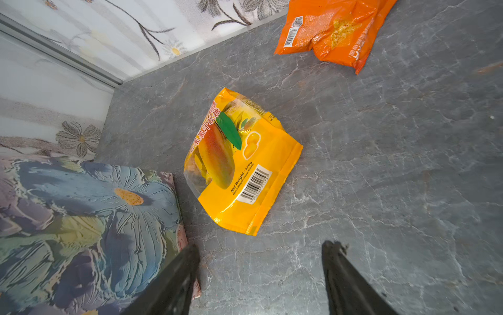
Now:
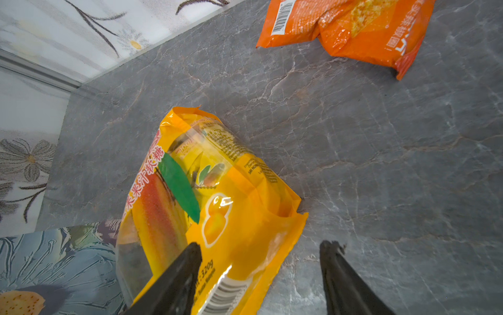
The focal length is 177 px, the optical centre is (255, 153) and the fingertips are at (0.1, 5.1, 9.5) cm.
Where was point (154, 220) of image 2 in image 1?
[212, 151]
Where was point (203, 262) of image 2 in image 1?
[245, 165]
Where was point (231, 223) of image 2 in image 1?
[260, 147]
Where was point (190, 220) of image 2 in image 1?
[235, 149]
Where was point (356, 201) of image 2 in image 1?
[331, 142]
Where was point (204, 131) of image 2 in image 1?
[243, 100]
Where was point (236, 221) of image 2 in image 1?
[263, 145]
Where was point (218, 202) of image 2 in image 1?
[253, 137]
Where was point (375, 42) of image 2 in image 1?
[343, 53]
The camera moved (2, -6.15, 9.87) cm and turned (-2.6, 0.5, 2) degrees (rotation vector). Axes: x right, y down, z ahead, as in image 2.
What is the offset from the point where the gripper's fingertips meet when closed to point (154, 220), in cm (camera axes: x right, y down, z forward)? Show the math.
In image 1: (212, 151)
Lens distortion: small
Without the rotation = (212, 151) rotated by (2.6, -0.5, -2) degrees = (210, 144)
Disparity in y = 144 − 220 = -76 px
Pixels from centre = 144 − 153 = -9 px
Depth = (focal length × move down − pixels from centre × move ahead) / disparity = (177 × (-6.15) − (-9) × 9.87) / (-76) = (-1088.55 − (-88.83)) / (-76) = -999.72 / (-76) = 13.2 cm
Right of the camera ≈ -7.6 cm
Down from the camera ≈ 4.7 cm
Offset = (right, down, depth) − fingertips = (-7.6, 4.7, 13.2) − (0.1, 5.1, 9.5) = (-7.7, -0.4, 3.7) cm
Would closing now pinch that exact spot? no
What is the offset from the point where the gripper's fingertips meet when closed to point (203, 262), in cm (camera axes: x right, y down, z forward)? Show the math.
In image 1: (245, 165)
Lens distortion: small
Without the rotation = (245, 165) rotated by (2.6, -0.5, -2) degrees = (244, 157)
Disparity in y = 157 − 262 = -105 px
Pixels from centre = 157 − 153 = 4 px
Depth = (focal length × move down − pixels from centre × move ahead) / disparity = (177 × (-6.15) − 4 × 9.87) / (-105) = (-1088.55 − 39.48) / (-105) = -1128.03 / (-105) = 10.7 cm
Right of the camera ≈ -3.2 cm
Down from the camera ≈ 6.1 cm
Offset = (right, down, depth) − fingertips = (-3.2, 6.1, 10.7) − (0.1, 5.1, 9.5) = (-3.3, 1.0, 1.2) cm
Would closing now pinch that exact spot? maybe
